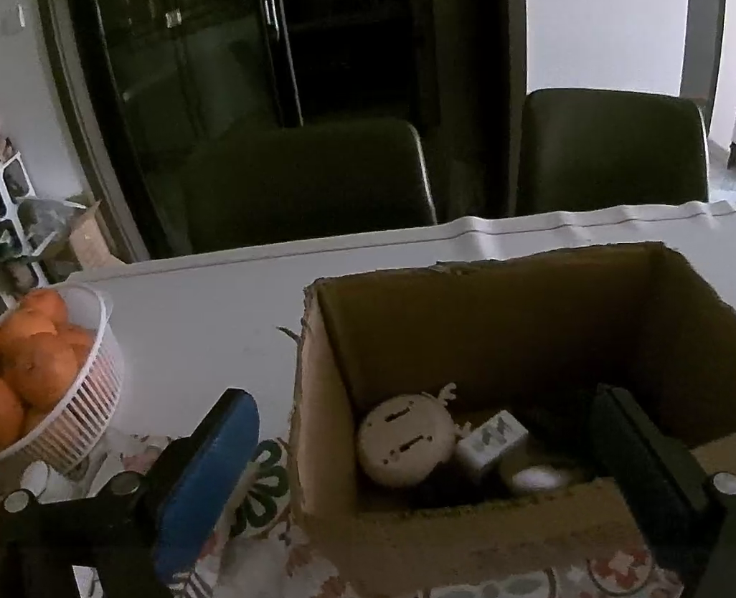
| camera-to-open cardboard box located at column 682, row 301 distance (m) | 0.22 |
| the small white box located at column 493, row 437 depth value (m) | 0.26 |
| the spot at pixel column 731, row 219 depth estimate (m) | 0.47 |
